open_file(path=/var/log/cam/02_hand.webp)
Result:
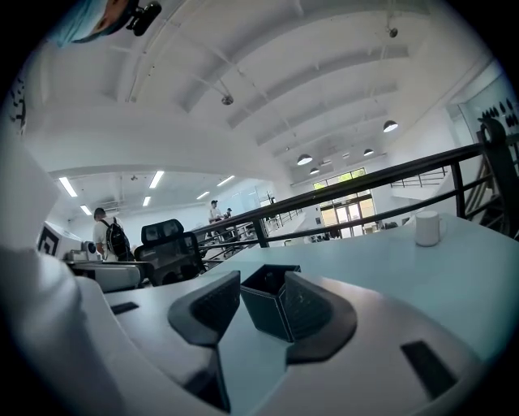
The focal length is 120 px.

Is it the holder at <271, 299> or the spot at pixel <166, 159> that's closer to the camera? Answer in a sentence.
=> The holder at <271, 299> is nearer the lens.
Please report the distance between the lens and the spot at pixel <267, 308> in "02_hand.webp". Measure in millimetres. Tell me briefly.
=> Looks like 158 millimeters.
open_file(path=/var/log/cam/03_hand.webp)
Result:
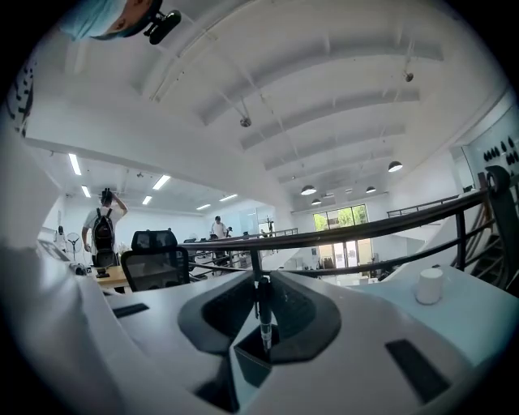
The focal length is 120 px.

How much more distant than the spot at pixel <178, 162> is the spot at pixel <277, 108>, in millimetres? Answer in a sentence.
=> The gap is 551 millimeters.
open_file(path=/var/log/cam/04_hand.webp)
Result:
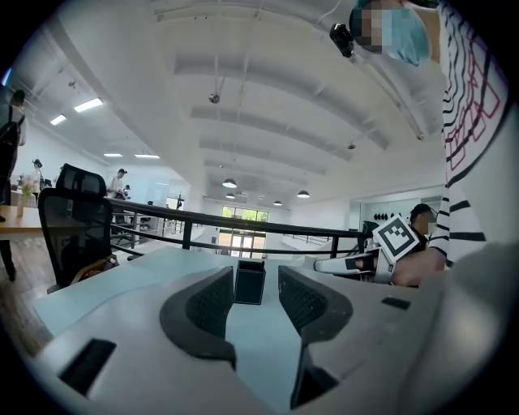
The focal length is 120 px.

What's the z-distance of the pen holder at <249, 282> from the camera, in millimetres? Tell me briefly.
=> Estimated at 344 millimeters.
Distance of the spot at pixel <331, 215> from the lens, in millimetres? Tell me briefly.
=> Estimated at 5516 millimeters.
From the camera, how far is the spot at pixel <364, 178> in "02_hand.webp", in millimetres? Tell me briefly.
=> 495 millimeters.
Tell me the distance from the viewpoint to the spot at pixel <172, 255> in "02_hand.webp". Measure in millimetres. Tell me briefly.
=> About 849 millimeters.
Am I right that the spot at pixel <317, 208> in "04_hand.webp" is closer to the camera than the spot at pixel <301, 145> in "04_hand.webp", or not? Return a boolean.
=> false
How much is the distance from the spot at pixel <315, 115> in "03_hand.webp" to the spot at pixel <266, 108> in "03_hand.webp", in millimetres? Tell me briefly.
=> Best guess: 1380 millimeters.
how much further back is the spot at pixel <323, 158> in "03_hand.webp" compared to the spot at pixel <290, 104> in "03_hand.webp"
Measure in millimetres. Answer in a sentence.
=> The gap is 2120 millimeters.
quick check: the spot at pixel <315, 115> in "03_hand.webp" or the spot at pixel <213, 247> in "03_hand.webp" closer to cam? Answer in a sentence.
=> The spot at pixel <213, 247> in "03_hand.webp" is nearer the lens.
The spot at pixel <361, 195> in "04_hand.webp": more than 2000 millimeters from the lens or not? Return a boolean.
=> true
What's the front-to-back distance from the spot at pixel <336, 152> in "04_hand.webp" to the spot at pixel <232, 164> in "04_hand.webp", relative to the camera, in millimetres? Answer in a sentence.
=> The spot at pixel <232, 164> in "04_hand.webp" is 1686 millimeters farther back.
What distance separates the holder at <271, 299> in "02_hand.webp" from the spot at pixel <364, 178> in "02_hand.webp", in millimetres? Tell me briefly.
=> About 674 millimeters, straight-line.
